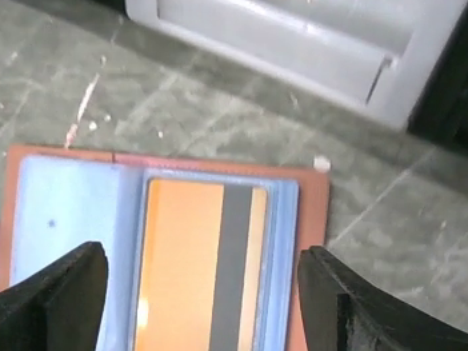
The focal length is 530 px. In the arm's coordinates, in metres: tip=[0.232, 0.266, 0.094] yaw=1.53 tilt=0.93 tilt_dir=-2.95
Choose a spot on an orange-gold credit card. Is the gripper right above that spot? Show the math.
Orange-gold credit card: at (204, 228)
Spot straight below the gripper: (267, 235)
Offset right in the picture ≈ -0.027 m
Offset up in the picture ≈ 0.003 m
Picture right, in the arm's axes = (cos(yaw), sin(yaw)) = (cos(1.53), sin(1.53)) = (0.041, 0.999)
Picture up, in the arm's axes = (-sin(yaw), cos(yaw)) = (-0.999, 0.041)
Move = offset right · picture right + offset up · picture up = -0.027 · (0.041, 0.999) + 0.003 · (-0.999, 0.041) = (-0.004, -0.027) m
New position = tip + move = (0.232, 0.266) + (-0.004, -0.027) = (0.228, 0.239) m
Length of the move = √((-0.004)² + (-0.027)²) = 0.027 m
Lined up (within 0.02 m)? 0.027 ≥ 0.02, so no
